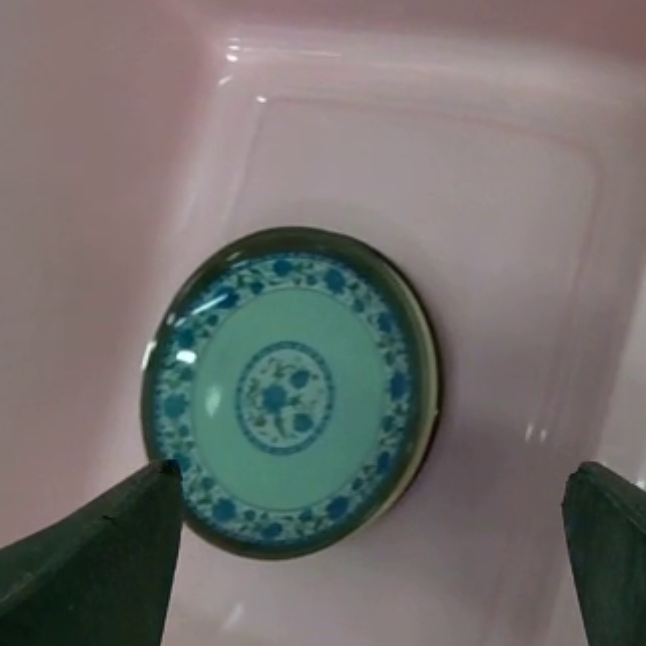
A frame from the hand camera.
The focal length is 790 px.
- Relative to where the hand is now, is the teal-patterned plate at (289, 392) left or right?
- To grasp the teal-patterned plate at (289, 392), the jaws have to slide left.
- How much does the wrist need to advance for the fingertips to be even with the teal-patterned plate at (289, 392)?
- Projected onto the approach axis, the distance from the fingertips to the teal-patterned plate at (289, 392) comes to 15.2 centimetres.
